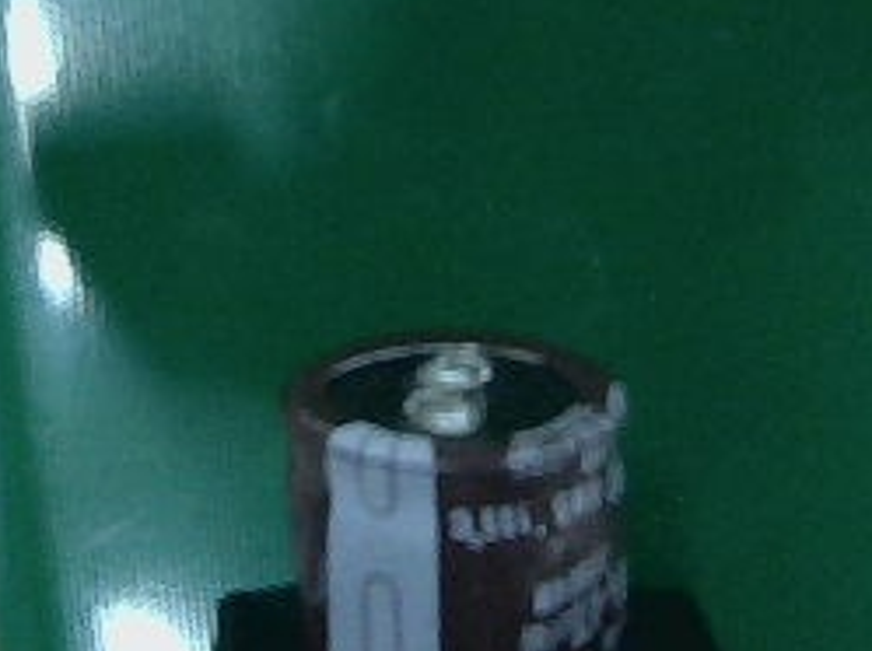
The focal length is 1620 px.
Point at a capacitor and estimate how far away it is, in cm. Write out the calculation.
Position in the image: (453, 456)
Endpoints: (306, 640), (621, 640)
Size in the image = 621 − 306 = 315 px
Physical size ≈ 2.8 cm
Distance = focal length × physical size / size in the image = 1620 × 2.8 / 315 = 14.4 cm
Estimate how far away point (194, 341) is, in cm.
19.5
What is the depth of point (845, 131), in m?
0.191
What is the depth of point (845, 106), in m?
0.191
